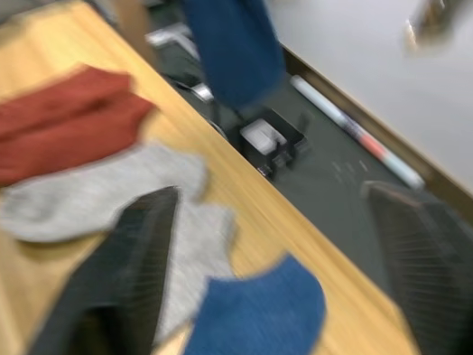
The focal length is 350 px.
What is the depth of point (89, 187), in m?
0.364
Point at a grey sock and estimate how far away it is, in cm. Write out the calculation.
Position in the image: (73, 203)
Opposite edges: (0, 225), (203, 161)
Apparent span = √((203 − 0)² + (225 − 161)²) = 213 px
Real span ≈ 20.4 cm
Depth = focal length × real span ÷ apparent span = 350 × 20.4 ÷ 213 = 33.5 cm
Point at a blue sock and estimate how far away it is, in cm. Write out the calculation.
Position in the image: (257, 325)
Opposite edges: (198, 315), (324, 315)
Apparent span = 324 − 198 = 126 px
Real span ≈ 10.3 cm
Depth = focal length × real span ÷ apparent span = 350 × 10.3 ÷ 126 = 28.6 cm
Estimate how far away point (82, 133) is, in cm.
41.2
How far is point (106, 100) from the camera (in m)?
0.443
